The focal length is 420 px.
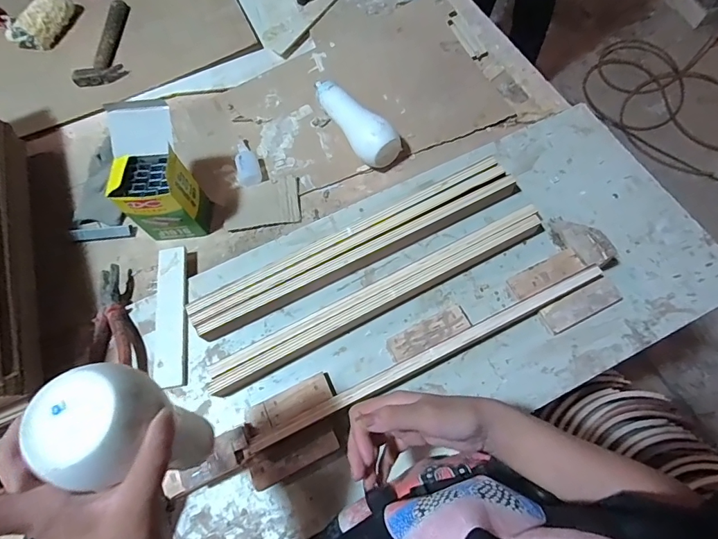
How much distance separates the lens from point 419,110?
0.696 m

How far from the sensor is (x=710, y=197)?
5.138ft

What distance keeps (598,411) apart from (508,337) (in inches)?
15.58

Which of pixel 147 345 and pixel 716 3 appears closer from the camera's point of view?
pixel 147 345

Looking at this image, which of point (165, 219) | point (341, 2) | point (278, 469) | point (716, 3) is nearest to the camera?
point (278, 469)

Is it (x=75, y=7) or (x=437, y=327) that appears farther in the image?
(x=75, y=7)

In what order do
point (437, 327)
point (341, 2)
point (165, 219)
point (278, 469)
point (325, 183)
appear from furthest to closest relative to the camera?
point (341, 2) → point (325, 183) → point (165, 219) → point (437, 327) → point (278, 469)

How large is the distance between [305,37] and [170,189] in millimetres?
425

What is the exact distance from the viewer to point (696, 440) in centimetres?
75.8

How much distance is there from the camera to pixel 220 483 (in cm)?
48.5

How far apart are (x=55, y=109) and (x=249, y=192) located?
41.9 centimetres

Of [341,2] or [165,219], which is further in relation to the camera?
[341,2]

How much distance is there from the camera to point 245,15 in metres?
0.800

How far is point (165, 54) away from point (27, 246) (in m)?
0.422

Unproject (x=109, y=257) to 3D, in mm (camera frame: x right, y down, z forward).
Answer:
(-369, -18, 629)

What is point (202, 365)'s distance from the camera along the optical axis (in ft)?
1.770

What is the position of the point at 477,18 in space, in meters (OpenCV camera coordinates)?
(0.221, -0.467, 0.766)

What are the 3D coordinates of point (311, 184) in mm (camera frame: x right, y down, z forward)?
(-74, -133, 655)

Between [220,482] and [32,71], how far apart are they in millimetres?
821

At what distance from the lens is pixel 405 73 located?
0.712 meters

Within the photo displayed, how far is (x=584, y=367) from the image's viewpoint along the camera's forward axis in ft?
1.678

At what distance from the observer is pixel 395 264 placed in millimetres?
574

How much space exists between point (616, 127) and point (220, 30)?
1.487 meters
